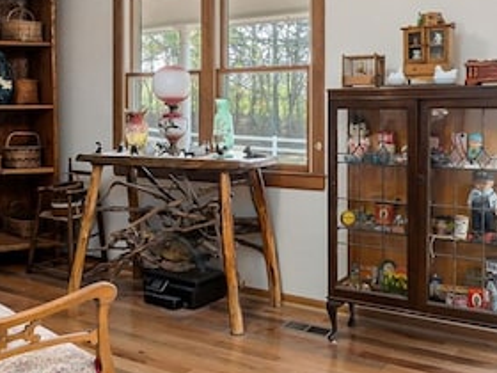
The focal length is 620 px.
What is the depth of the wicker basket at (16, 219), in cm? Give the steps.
Opposite edges: (18, 201), (18, 237)
Physical size ≈ 27.5 cm
Apparent size = 237 - 201 = 36 px
Distance from the camera = focal length × physical size / apparent size = 620 × 27.5 / 36 = 473.6 cm
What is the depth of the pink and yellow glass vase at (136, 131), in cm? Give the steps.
Opposite edges: (136, 109), (136, 153)
Physical size ≈ 27.2 cm
Apparent size = 153 - 109 = 44 px
Distance from the camera = focal length × physical size / apparent size = 620 × 27.2 / 44 = 383.3 cm
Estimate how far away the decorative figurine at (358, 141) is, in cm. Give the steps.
Opposite edges: (359, 116), (357, 160)
Physical size ≈ 23.1 cm
Apparent size = √((359 - 357)² + (160 - 116)²) = 44 px
Distance from the camera = focal length × physical size / apparent size = 620 × 23.1 / 44 = 325.5 cm
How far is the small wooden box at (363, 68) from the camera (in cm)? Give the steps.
Opposite edges: (341, 70), (385, 70)
Physical size ≈ 23.6 cm
Apparent size = 385 - 341 = 44 px
Distance from the camera = focal length × physical size / apparent size = 620 × 23.6 / 44 = 332.5 cm
